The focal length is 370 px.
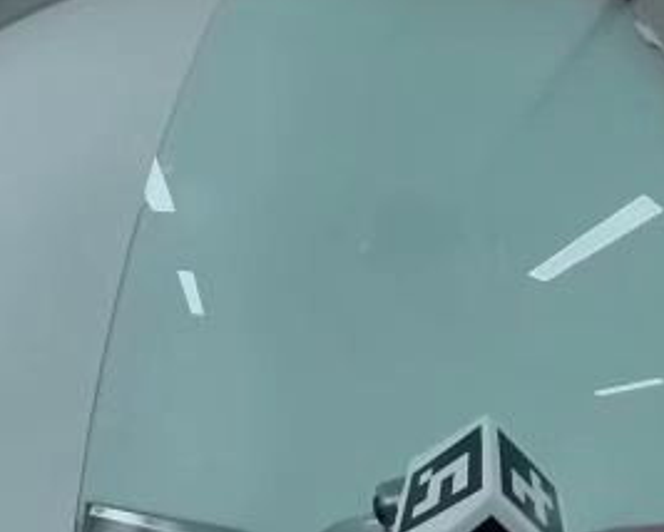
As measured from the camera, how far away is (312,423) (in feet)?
1.01

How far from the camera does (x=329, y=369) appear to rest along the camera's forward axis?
332mm

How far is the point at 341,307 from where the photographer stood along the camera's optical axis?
360 mm

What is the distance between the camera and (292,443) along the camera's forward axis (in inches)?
11.79

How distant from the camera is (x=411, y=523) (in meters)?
0.15

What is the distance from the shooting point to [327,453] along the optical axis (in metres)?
0.30

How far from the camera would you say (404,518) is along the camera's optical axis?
0.16m

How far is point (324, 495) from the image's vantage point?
279 millimetres

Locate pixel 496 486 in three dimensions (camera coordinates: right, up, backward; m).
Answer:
(0.073, -0.084, -0.136)
